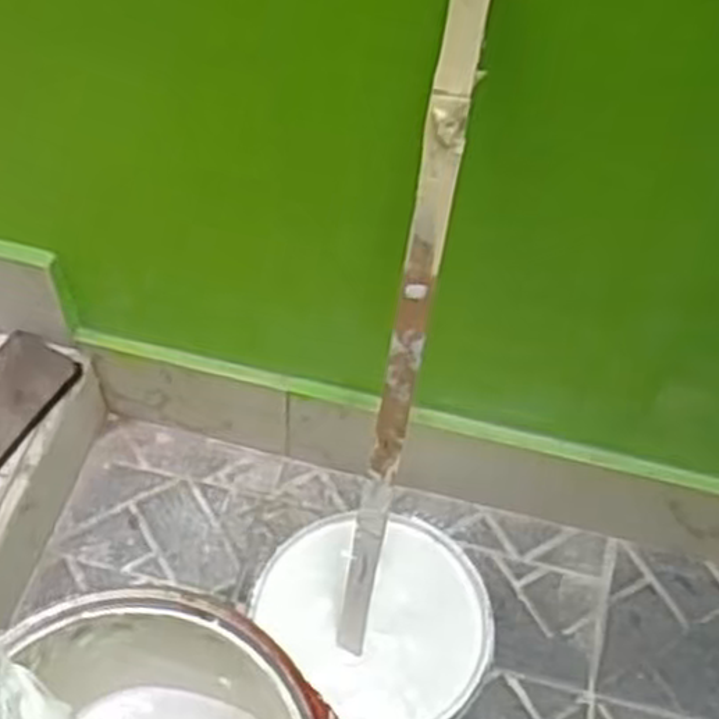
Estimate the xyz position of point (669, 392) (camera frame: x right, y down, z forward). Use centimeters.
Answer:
(18.4, 2.0, 62.2)

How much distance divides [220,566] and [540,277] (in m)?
0.308

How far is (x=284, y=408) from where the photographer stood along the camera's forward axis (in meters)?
0.728

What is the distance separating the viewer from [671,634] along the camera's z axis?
72.3 cm

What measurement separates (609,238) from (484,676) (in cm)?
31.1

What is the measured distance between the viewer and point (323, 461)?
29.65 inches

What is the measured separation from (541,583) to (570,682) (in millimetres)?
71

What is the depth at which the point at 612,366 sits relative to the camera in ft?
2.013

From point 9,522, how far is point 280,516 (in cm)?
18.9

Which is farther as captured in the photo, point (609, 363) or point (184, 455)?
point (184, 455)

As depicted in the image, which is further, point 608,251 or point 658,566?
point 658,566

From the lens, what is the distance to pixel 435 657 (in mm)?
698

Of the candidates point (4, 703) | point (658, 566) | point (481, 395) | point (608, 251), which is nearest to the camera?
point (4, 703)

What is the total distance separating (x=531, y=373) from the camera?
0.647m

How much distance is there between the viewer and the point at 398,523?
2.425ft

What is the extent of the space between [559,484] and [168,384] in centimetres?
28.1

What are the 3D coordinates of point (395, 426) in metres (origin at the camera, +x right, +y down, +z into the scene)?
(0.019, 0.036, 0.558)

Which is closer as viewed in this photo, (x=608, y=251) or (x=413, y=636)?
(x=608, y=251)

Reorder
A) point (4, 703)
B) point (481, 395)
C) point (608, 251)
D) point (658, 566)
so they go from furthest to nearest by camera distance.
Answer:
point (658, 566) → point (481, 395) → point (608, 251) → point (4, 703)

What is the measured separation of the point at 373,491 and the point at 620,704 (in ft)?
0.815

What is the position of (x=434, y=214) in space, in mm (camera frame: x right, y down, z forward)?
(34, -65, 474)

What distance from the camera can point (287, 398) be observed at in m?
0.721

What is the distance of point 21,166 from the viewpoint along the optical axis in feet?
2.436
